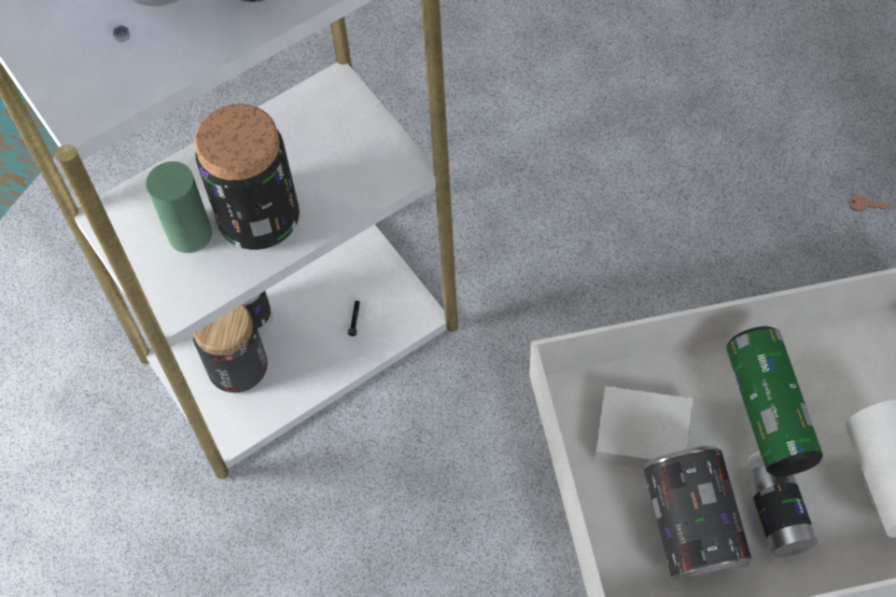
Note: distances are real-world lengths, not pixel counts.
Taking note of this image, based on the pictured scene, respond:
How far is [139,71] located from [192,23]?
0.05 m

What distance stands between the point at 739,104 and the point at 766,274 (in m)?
0.22

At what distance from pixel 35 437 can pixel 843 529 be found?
31.29 inches

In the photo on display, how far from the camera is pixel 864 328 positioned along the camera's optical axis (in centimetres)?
137.6

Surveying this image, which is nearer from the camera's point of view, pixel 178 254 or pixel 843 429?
pixel 178 254

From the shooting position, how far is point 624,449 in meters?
1.29

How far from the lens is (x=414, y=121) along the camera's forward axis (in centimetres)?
152.4

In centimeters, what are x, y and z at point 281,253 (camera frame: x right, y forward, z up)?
(-13.8, 111.8, 3.8)

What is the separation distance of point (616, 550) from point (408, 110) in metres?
0.56

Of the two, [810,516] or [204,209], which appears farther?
[810,516]

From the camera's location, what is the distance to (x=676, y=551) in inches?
47.39

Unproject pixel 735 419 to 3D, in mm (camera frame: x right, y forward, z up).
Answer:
(284, 1332, -119)

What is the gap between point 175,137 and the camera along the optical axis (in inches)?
60.02

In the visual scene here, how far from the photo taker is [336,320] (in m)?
1.39

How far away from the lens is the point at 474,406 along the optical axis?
1.35m

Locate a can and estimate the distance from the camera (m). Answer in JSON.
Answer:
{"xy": [696, 513], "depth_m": 1.198}

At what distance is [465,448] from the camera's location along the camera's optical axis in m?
1.33

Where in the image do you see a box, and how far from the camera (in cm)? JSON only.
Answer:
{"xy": [641, 426], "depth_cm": 130.3}

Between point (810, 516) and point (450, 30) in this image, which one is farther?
point (450, 30)
